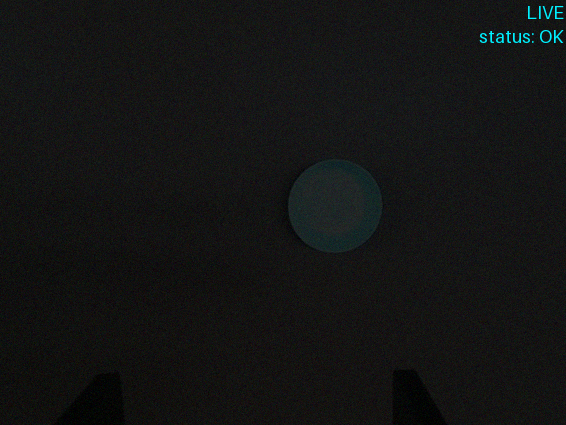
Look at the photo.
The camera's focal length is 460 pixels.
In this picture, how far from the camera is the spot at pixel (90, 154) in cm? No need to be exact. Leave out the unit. 62
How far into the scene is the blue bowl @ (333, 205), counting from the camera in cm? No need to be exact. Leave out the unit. 62
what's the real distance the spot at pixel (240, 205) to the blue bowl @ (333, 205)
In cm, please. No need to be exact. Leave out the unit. 13
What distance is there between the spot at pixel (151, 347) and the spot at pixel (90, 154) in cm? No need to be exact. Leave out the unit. 28
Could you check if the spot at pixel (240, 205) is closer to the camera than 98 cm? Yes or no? Yes.
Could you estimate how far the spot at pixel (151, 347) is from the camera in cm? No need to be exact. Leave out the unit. 66
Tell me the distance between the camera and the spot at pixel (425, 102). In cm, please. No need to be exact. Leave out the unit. 60
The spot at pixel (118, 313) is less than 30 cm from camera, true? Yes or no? No.
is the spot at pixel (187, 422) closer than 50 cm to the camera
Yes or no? No.
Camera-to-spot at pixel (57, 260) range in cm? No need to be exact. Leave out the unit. 64
